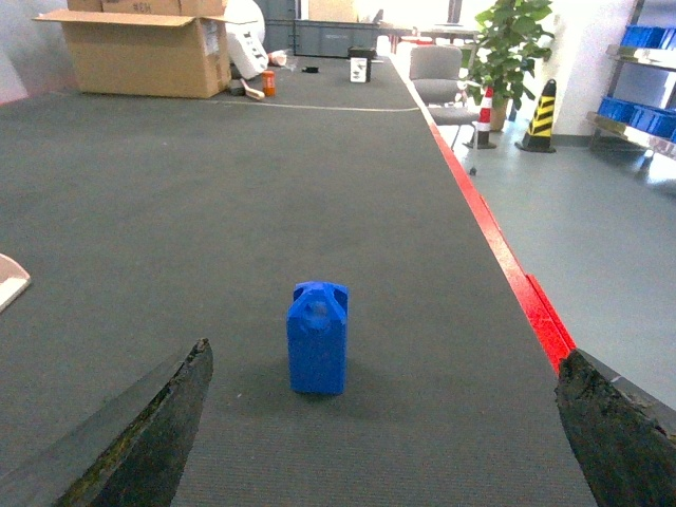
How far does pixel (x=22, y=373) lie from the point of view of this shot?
368 mm
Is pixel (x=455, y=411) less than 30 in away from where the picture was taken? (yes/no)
yes
